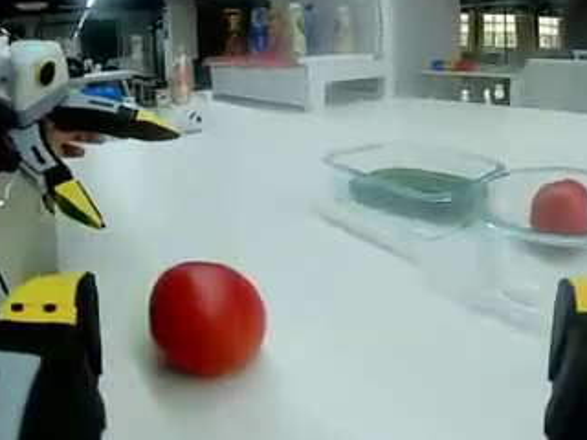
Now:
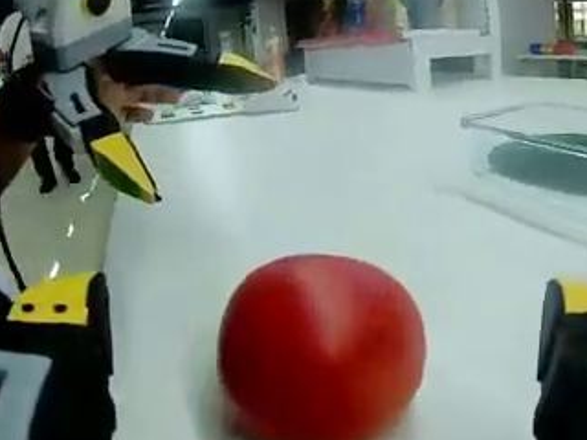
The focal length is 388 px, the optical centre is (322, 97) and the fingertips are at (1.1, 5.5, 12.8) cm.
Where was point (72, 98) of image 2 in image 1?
[32, 149]
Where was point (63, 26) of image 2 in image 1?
[22, 95]
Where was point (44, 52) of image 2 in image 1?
[7, 112]
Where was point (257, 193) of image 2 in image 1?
[166, 213]
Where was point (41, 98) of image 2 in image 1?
[7, 149]
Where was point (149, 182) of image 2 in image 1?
[96, 214]
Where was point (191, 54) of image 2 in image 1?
[116, 110]
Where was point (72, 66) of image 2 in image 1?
[29, 124]
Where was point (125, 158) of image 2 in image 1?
[78, 198]
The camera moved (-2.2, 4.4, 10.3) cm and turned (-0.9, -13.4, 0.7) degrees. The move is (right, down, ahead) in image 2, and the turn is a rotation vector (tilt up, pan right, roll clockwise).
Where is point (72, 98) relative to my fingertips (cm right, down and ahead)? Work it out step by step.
Same point in image 1: (32, 149)
Lens distortion: too large to triangulate
Depth ~ 22.3 cm
Right of the camera ~ -16.9 cm
Down from the camera ~ 0.1 cm
From the fingertips = (right, down, depth) - fingertips = (-16.9, 0.1, 22.3) - (1.1, 5.5, 12.8) = (-18.0, -5.4, 9.5) cm
Would closing now pinch that exact spot? no
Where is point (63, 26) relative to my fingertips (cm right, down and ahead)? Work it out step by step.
Same point in image 1: (22, 95)
Lens distortion: too large to triangulate
Depth ~ 22.6 cm
Right of the camera ~ -18.3 cm
Down from the camera ~ -5.0 cm
From the fingertips = (right, down, depth) - fingertips = (-18.3, -5.0, 22.6) - (1.1, 5.5, 12.8) = (-19.4, -10.5, 9.8) cm
Would closing now pinch that exact spot? no
